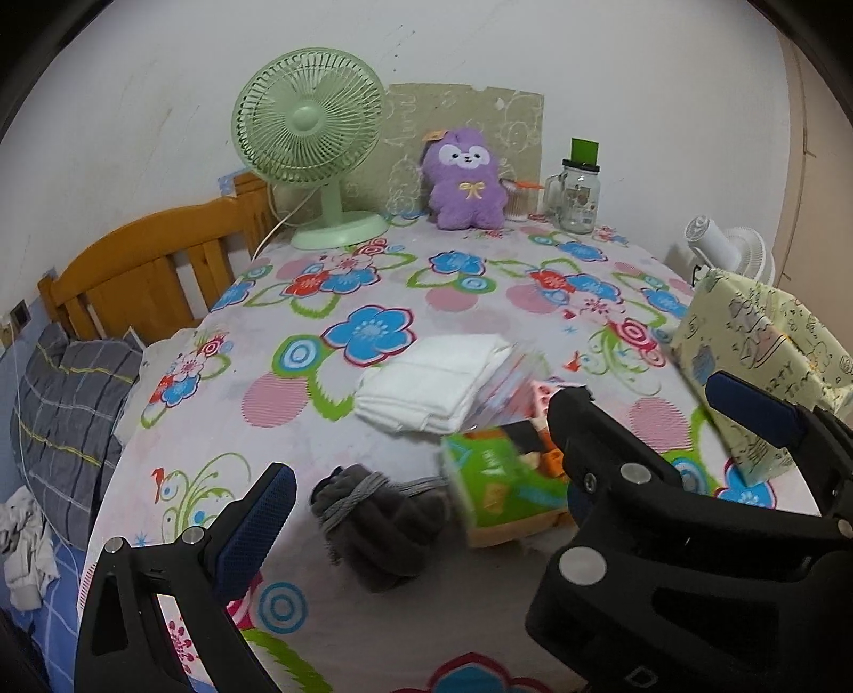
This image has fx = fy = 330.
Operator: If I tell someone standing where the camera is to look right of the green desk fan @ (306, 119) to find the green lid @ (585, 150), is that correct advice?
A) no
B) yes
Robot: B
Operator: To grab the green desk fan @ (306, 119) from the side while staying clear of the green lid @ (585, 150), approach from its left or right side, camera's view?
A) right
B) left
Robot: B
